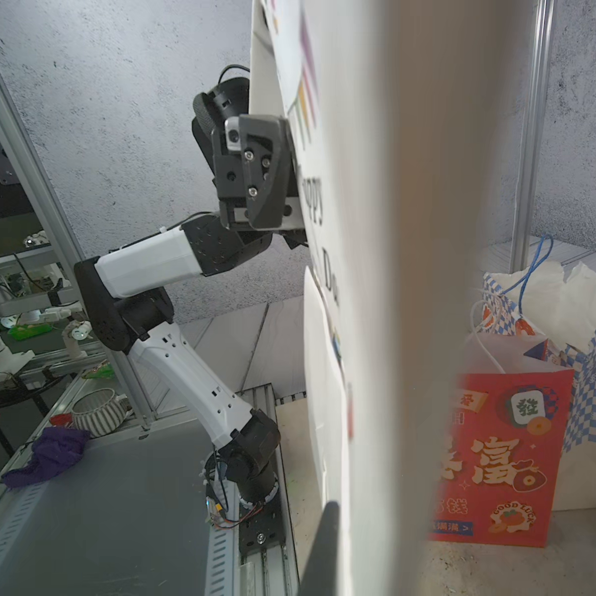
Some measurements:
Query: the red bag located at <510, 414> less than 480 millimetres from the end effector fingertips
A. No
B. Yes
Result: B.
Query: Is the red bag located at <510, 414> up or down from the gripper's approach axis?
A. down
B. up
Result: A.
